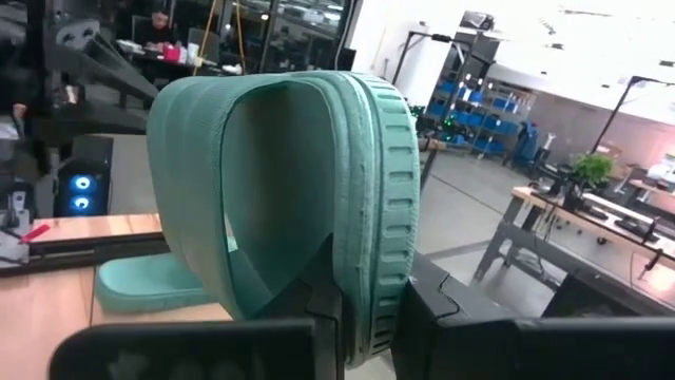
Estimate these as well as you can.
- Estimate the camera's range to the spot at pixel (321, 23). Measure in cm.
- 488.9 cm.
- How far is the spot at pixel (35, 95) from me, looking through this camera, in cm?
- 26.0 cm.
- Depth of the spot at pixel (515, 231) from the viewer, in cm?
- 268.0 cm.
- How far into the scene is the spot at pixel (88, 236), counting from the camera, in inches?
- 27.6 in.
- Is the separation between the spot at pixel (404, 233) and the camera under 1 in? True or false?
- False.
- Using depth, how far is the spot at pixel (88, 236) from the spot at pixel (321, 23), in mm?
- 4851 mm.
